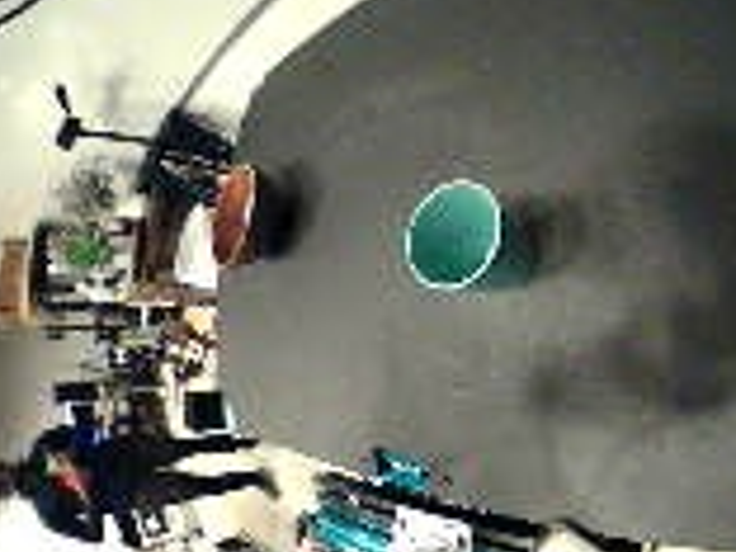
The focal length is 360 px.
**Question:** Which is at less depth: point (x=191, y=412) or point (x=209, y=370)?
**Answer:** It's point (x=191, y=412).

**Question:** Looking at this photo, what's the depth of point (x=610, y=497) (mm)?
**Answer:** Looks like 226 mm.

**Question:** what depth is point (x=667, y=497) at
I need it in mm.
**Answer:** It's 190 mm away.

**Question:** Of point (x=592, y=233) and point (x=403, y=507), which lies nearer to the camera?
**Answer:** point (x=592, y=233)

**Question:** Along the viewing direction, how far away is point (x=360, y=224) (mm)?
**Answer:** 540 mm or so.

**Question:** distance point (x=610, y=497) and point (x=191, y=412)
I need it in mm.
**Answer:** Approximately 3018 mm.

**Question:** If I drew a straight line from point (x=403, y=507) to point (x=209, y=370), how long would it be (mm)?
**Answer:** I'd say 3090 mm.

